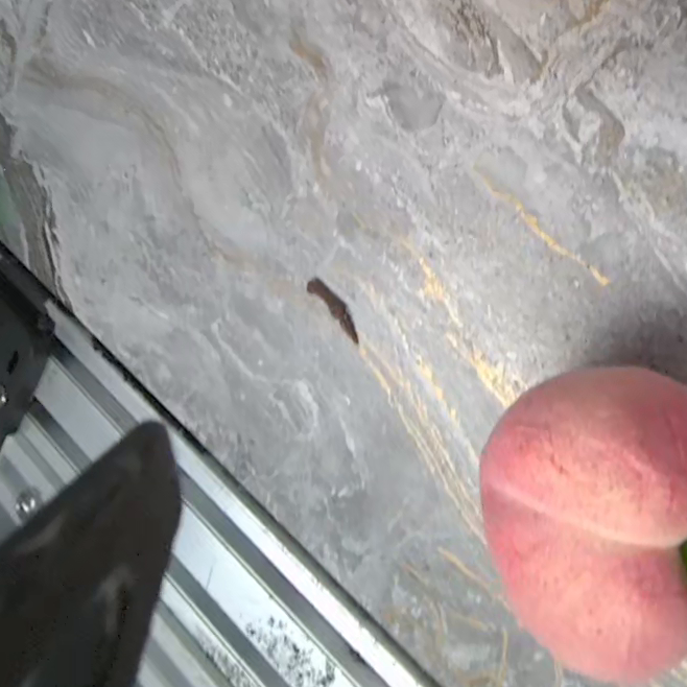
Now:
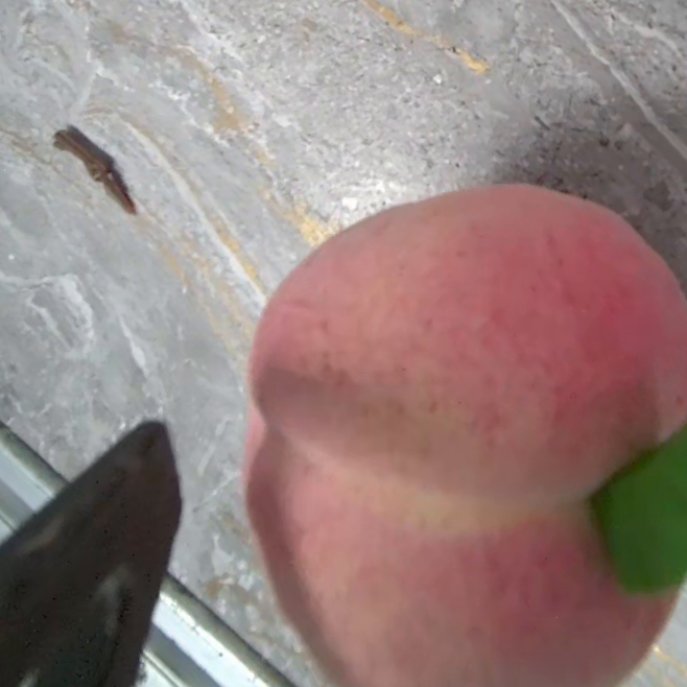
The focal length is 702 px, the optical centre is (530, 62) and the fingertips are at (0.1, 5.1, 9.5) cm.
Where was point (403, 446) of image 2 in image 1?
[595, 505]
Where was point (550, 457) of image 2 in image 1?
[666, 519]
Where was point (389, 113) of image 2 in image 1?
[543, 300]
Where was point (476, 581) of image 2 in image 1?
[629, 575]
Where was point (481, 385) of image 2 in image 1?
[634, 478]
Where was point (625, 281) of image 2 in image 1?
out of view
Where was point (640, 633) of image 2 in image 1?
out of view
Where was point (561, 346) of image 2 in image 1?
[671, 463]
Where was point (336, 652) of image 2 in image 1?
[551, 610]
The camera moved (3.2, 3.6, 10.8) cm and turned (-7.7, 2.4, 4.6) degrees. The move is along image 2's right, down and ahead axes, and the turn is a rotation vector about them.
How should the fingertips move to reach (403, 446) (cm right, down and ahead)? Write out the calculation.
In image 1: (595, 505)
Lens distortion: small
With the camera's turn undone = (595, 505) rotated by (7.7, -2.4, -4.6) degrees = (591, 377)
Disparity in x = 591 - 403 = 188 px
Pixels from centre = 591 - 530 = 61 px
Depth = (focal length × move right - pixels from centre × move ahead) / disparity = (702 × 3.2 - 61 × 10.8) / 188 = (2246.4 - 658.8) / 188 = 1587.6 / 188 = 8.4 cm
Right of the camera ≈ -1.5 cm
Down from the camera ≈ 4.3 cm
From the fingertips = (right, down, depth) - fingertips = (-1.5, 4.3, 8.4) - (0.1, 5.1, 9.5) = (-1.6, -0.8, -1.1) cm
Between the fingers? maybe
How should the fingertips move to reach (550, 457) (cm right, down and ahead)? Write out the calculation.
In image 1: (666, 519)
Lens distortion: small
With the camera's turn undone = (666, 519) rotated by (7.7, -2.4, -4.6) degrees = (657, 382)
Disparity in x = 657 - 550 = 107 px
Pixels from centre = 657 - 530 = 127 px
Depth = (focal length × move right - pixels from centre × move ahead) / disparity = (702 × 3.2 - 127 × 10.8) / 107 = (2246.4 - 1371.6) / 107 = 874.8 / 107 = 8.2 cm
Right of the camera ≈ 0.2 cm
Down from the camera ≈ 4.3 cm
From the fingertips = (right, down, depth) - fingertips = (0.2, 4.3, 8.2) - (0.1, 5.1, 9.5) = (0.1, -0.8, -1.3) cm
Between the fingers? maybe
